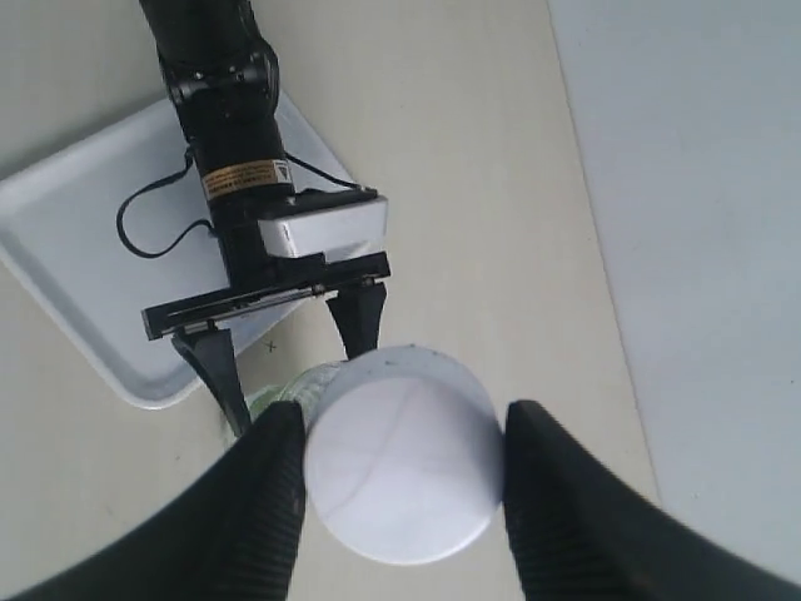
Q1. check: width of the white bottle cap < 6 cm? True or false?
A1. true

Q2. How far away from the viewer does the tray sit?
A2. 45.0 cm

Q3. How far is the white bottle cap from me, looking through this camera?
A3. 10.2 cm

